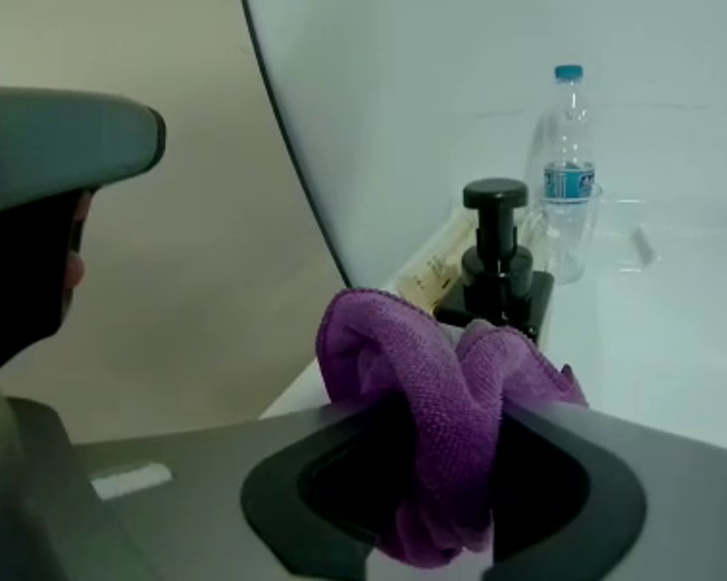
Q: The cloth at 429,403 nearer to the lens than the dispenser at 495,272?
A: Yes
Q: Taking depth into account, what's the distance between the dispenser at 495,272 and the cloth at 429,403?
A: The real-world distance between the dispenser at 495,272 and the cloth at 429,403 is approximately 104 millimetres.
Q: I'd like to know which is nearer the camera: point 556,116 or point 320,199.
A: Point 556,116 and point 320,199 differ in depth, and the closer of them is point 556,116.
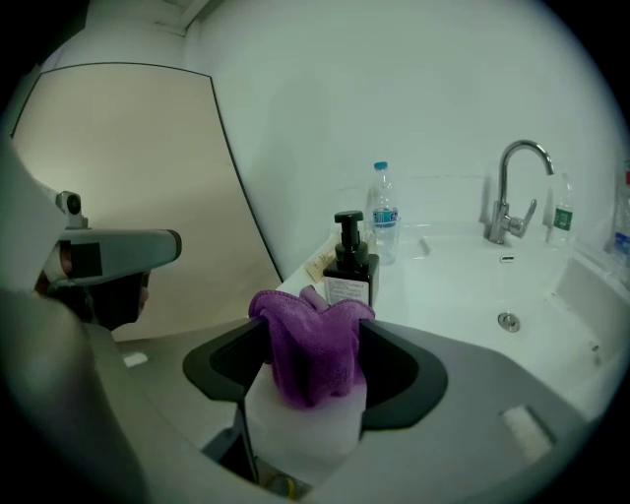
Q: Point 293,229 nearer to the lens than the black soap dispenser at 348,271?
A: No
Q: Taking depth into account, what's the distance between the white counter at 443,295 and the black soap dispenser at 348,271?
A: The real-world distance between the white counter at 443,295 and the black soap dispenser at 348,271 is approximately 191 millimetres.
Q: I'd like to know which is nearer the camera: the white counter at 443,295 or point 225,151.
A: The white counter at 443,295 and point 225,151 differ in depth, and the closer of them is the white counter at 443,295.
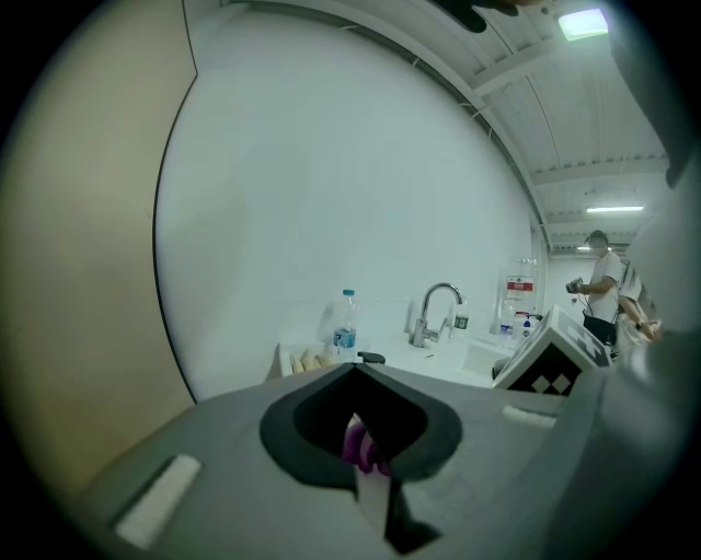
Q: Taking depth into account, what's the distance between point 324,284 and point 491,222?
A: The real-world distance between point 324,284 and point 491,222 is approximately 1351 millimetres.
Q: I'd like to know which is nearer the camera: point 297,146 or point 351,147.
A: Point 297,146 and point 351,147 differ in depth, and the closer of them is point 297,146.
